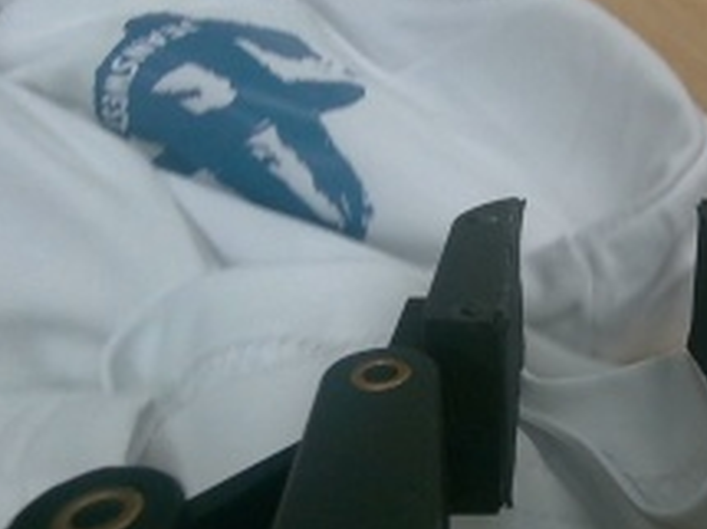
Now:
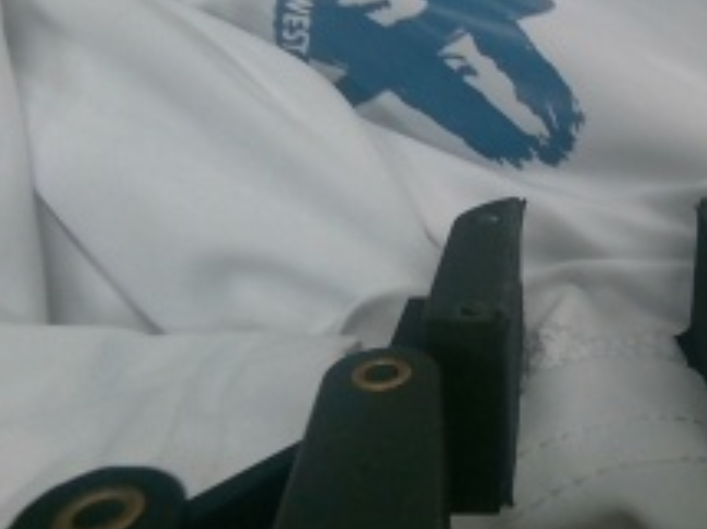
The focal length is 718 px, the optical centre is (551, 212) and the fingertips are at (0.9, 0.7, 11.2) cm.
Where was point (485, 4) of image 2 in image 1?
[292, 96]
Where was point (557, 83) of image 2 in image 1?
[351, 177]
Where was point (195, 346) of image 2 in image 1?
[1, 409]
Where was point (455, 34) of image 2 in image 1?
[261, 125]
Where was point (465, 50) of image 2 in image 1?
[270, 141]
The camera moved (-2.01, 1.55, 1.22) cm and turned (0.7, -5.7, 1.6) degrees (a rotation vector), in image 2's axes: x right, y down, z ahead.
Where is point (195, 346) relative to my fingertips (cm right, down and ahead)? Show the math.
Match in image 1: (1, 409)
Lens distortion: small
Corrected for the turn = (1, 409) rotated by (-0.7, 5.7, -1.6) degrees = (110, 418)
Shift in x = 110 − 195 = -85 px
Pixels from centre = 110 − 551 = -441 px
Depth = (focal length × move right − pixels from centre × move ahead) / shift = (718 × (-2.01) − (-441) × 1.22) / (-85) = (-1443.18 − (-538.02)) / (-85) = -905.16 / (-85) = 10.6 cm
Right of the camera = (x − centre x) × depth / focal length = (195 − 551) × 10.6 / 718 = -5.3 cm
Down from the camera = (y − centre y) × depth / focal length = (346 − 212) × 10.6 / 718 = 2.0 cm
From the fingertips = (right, down, depth) − fingertips = (-5.3, 2.0, 10.6) − (0.9, 0.7, 11.2) = (-6.2, 1.3, -0.6) cm
Between the fingers? no
